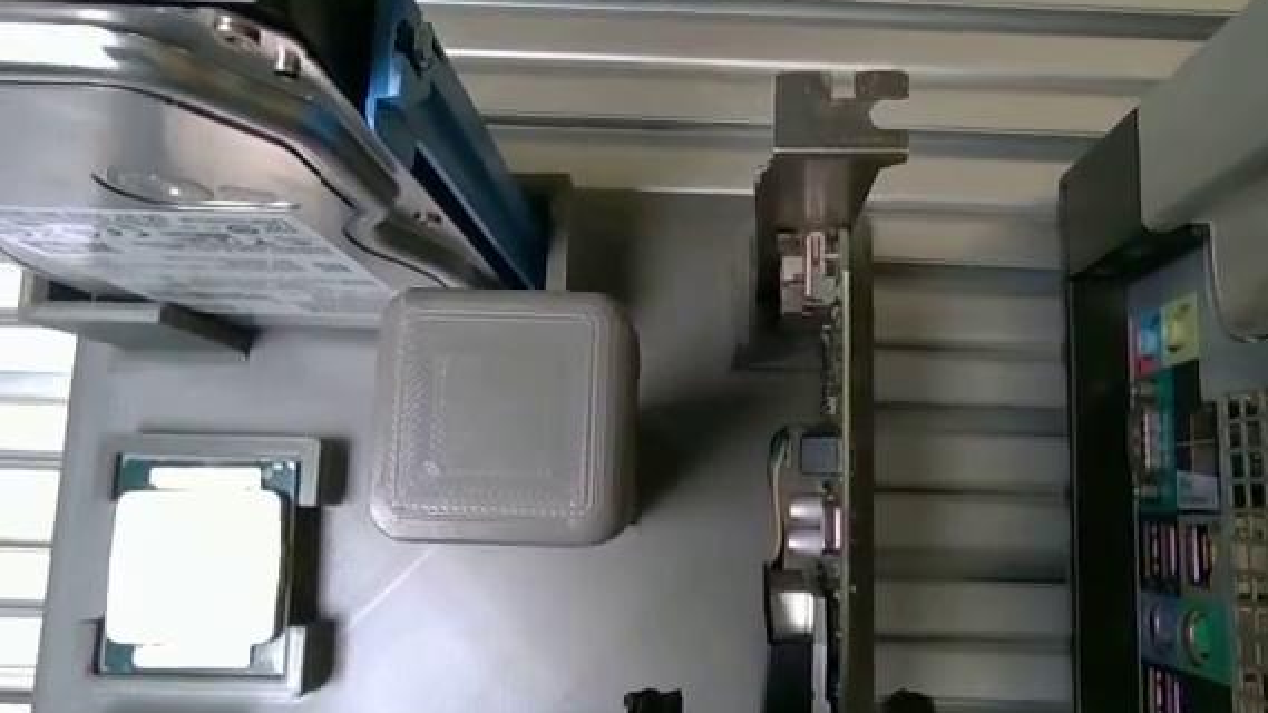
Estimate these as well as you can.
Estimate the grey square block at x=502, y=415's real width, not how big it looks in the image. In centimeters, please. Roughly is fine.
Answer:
3 cm.
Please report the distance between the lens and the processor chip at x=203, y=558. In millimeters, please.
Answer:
217 mm.
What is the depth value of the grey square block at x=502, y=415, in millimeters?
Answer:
96 mm.
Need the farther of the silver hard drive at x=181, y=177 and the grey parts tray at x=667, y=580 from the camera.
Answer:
The grey parts tray.
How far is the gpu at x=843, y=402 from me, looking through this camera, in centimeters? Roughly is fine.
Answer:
16 cm.
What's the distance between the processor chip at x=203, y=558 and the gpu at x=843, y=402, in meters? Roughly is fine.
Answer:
0.17 m.
